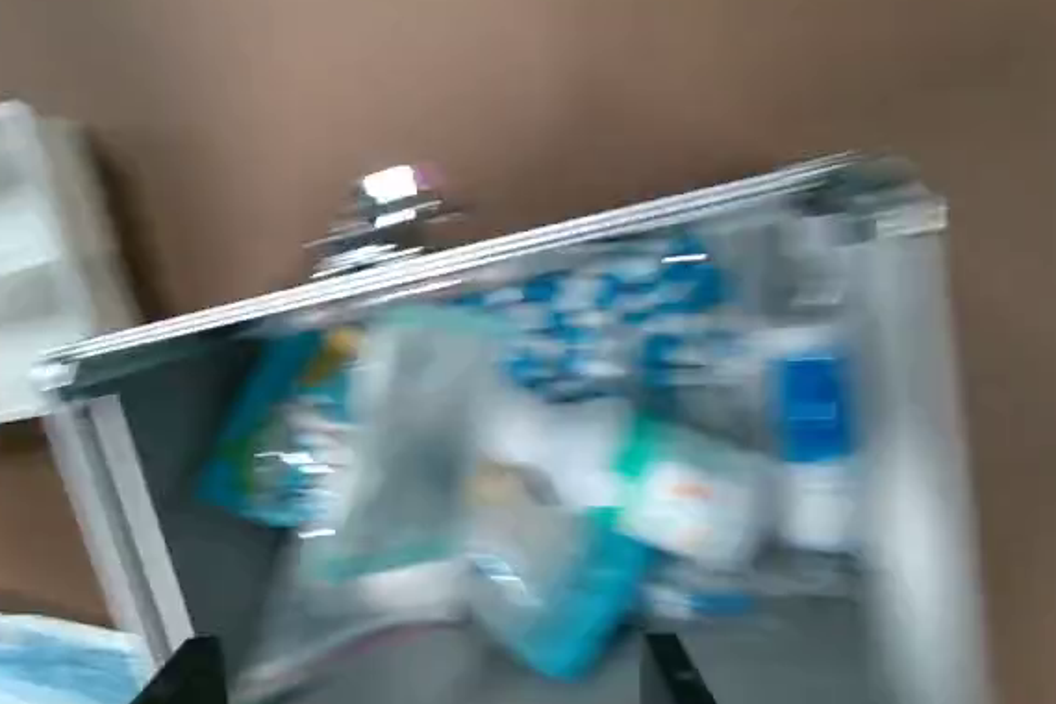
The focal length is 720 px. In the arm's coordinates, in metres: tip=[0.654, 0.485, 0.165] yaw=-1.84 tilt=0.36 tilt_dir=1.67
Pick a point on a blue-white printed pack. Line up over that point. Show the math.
Blue-white printed pack: at (597, 323)
Spot straight below the gripper: (561, 468)
Gap right in the image ≈ 0.007 m
Gap up in the image ≈ 0.050 m
Image right, in the arm's axes = (cos(yaw), sin(yaw)) = (cos(-1.84), sin(-1.84)) = (-0.266, -0.964)
Image up, in the arm's axes = (-sin(yaw), cos(yaw)) = (0.964, -0.266)
Move = gap right × image right + gap up × image up = 0.007 × (-0.266, -0.964) + 0.050 × (0.964, -0.266) = (0.046, -0.020) m
Goal = tip + move = (0.654, 0.485) + (0.046, -0.020) = (0.700, 0.465) m
Distance to move = √(0.046² + (-0.020)²) = 0.050 m
Lined up before moving (within 0.02 m)? 0.050 ≥ 0.02, so no
